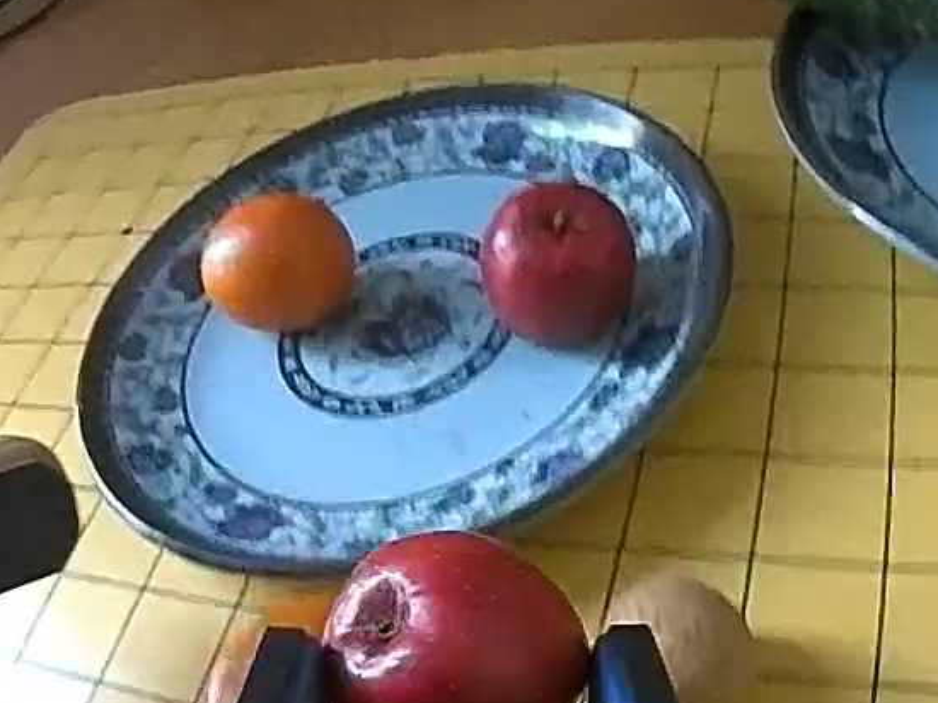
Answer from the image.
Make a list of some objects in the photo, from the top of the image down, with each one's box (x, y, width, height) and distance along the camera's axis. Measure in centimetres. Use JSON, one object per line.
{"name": "blue and white plate", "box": [78, 85, 654, 488], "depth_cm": 22.2}
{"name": "orange fruit", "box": [200, 191, 156, 142], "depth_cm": 22.3}

